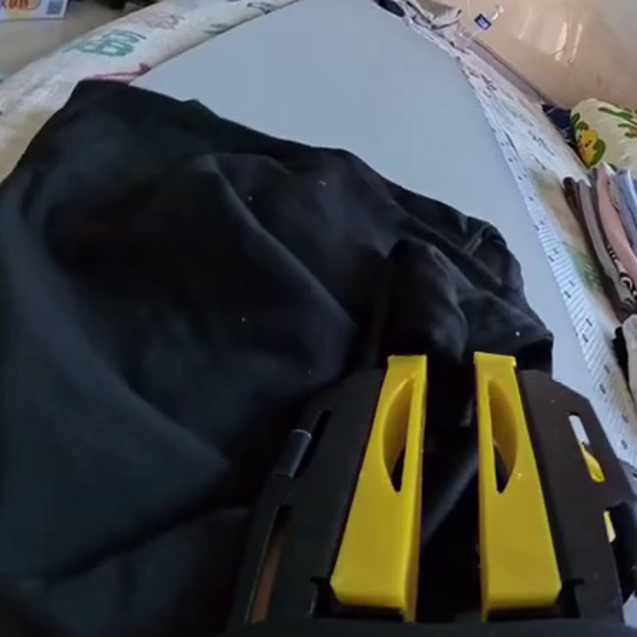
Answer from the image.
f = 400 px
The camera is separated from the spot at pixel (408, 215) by 0.288 m.
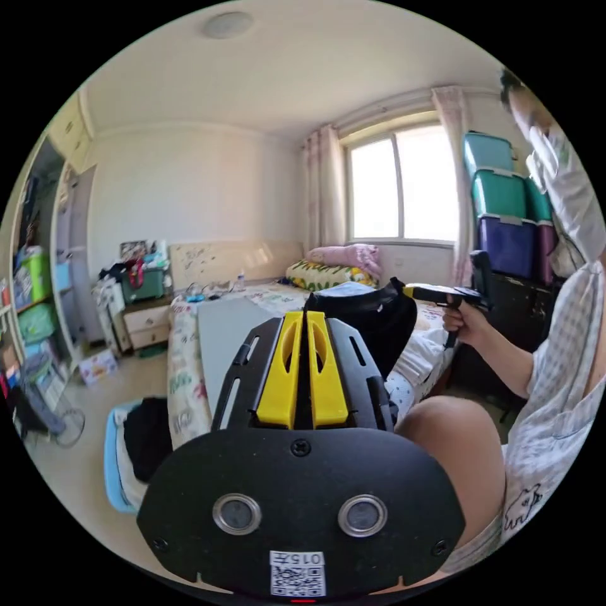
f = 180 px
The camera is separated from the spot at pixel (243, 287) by 2.344 m.
